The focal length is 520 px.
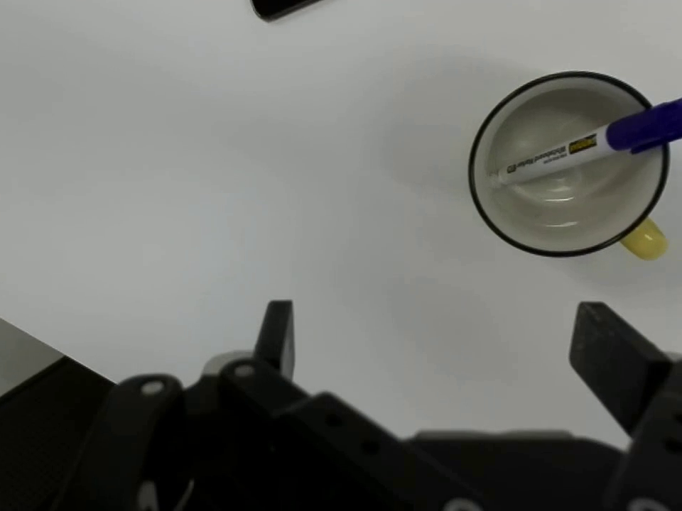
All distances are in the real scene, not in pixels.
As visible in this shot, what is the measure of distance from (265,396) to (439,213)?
30.7cm

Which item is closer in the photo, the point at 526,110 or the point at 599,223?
the point at 599,223

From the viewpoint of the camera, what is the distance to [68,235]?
1.739ft

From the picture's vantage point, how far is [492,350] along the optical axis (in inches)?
16.40

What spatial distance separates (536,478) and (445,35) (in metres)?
0.324

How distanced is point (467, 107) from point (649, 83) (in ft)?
0.358

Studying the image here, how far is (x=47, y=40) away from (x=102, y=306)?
259mm

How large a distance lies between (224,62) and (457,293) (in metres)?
0.258

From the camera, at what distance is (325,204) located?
42.1 centimetres

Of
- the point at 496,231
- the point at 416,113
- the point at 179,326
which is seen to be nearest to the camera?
the point at 496,231

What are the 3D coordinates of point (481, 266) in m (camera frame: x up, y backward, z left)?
(-0.008, -0.396, -0.106)

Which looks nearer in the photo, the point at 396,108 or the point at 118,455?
the point at 118,455

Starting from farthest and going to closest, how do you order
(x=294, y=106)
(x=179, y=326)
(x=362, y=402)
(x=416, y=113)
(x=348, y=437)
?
(x=179, y=326) > (x=362, y=402) > (x=294, y=106) > (x=416, y=113) > (x=348, y=437)

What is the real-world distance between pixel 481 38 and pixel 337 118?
11.5 centimetres

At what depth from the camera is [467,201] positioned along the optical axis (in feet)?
1.255

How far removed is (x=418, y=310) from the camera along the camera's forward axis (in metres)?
0.426

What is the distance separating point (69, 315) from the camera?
1.879ft

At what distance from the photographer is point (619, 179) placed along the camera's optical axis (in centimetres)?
31.3

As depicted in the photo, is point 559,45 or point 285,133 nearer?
point 559,45

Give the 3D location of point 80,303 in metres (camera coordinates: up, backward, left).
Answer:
(-0.052, -0.560, 0.280)

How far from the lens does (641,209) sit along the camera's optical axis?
0.890ft

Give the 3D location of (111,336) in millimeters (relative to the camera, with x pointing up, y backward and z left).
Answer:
(-88, -562, 249)

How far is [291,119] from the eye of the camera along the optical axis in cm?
40.6
